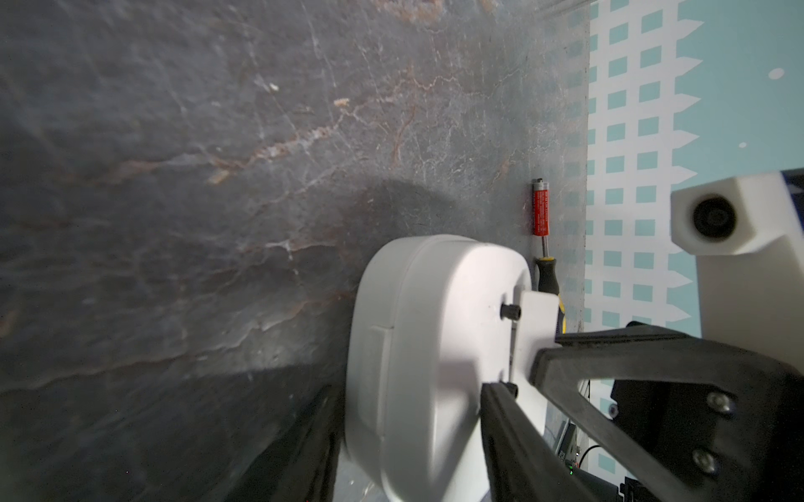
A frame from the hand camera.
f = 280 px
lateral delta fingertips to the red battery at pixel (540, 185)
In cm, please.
Right by 12.7 centimetres.
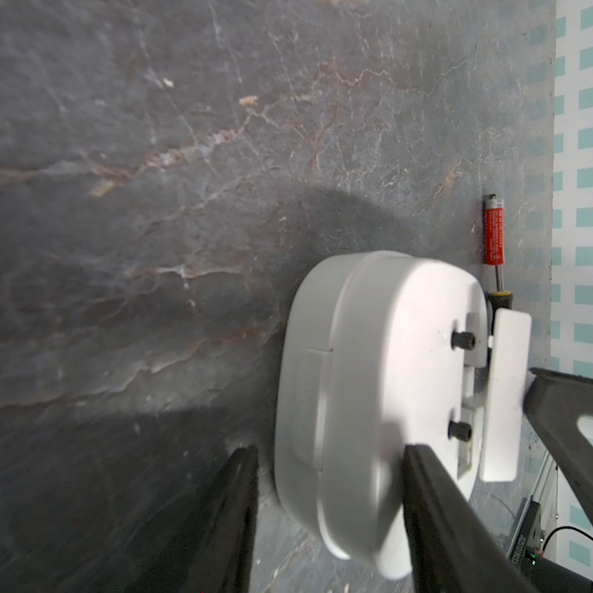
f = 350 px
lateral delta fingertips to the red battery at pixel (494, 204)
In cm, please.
Right by 13.1 centimetres.
